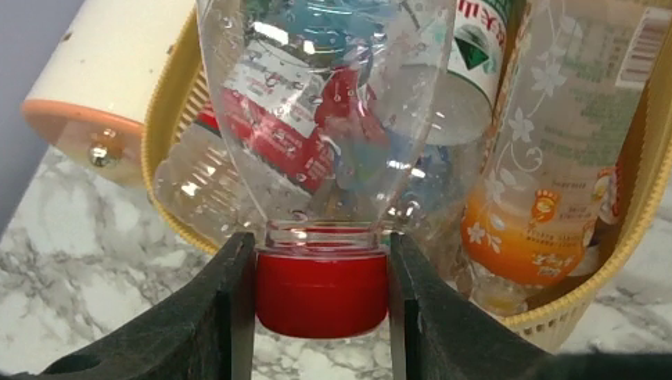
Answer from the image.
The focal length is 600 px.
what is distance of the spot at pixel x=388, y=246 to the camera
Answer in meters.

0.135 m

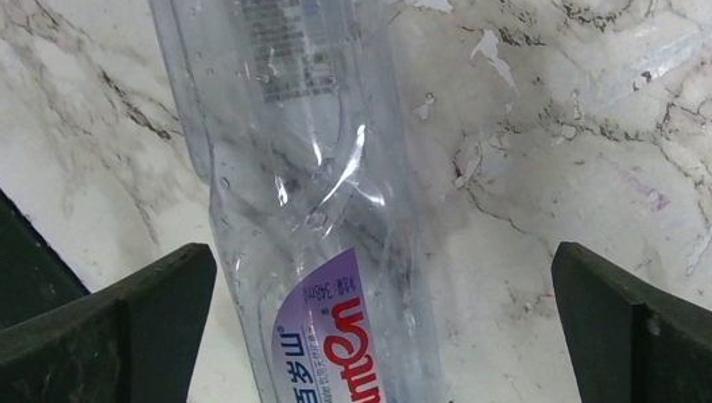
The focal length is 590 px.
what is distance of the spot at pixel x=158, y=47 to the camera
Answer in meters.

0.190 m

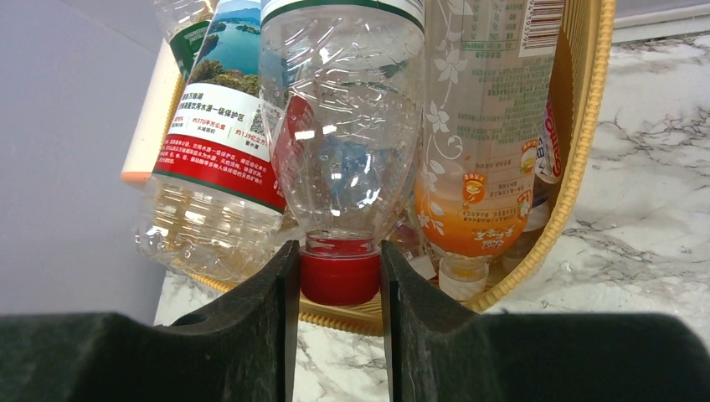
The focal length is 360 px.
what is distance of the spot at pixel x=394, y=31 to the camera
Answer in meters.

0.125 m

